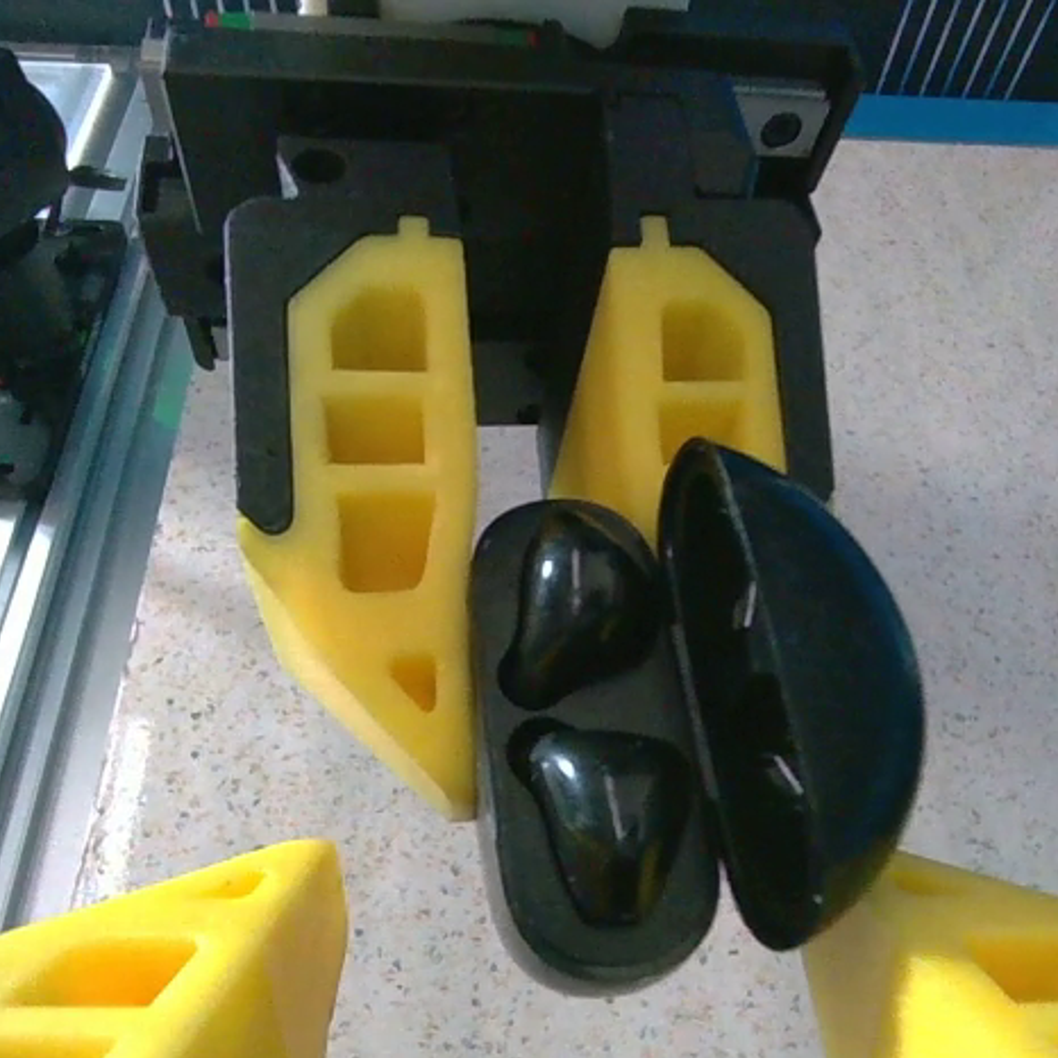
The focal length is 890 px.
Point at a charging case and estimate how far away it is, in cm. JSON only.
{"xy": [600, 954], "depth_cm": 7.8}
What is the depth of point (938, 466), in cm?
46.8
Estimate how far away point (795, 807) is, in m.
0.071
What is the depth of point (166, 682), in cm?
36.2
